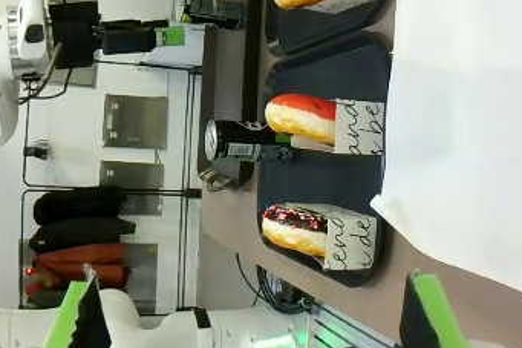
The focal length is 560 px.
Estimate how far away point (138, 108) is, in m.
3.133
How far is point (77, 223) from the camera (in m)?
2.985
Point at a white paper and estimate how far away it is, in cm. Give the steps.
Pixel: (358, 120)
Edges: (358, 155), (360, 101)
Span in pixels = sqrt((360 - 358)^2 + (155 - 101)^2) = 54 px
Real span ≈ 4.8 cm
Depth = focal length * real span / span in pixels = 560 * 4.8 / 54 = 49.8 cm
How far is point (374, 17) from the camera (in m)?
0.526
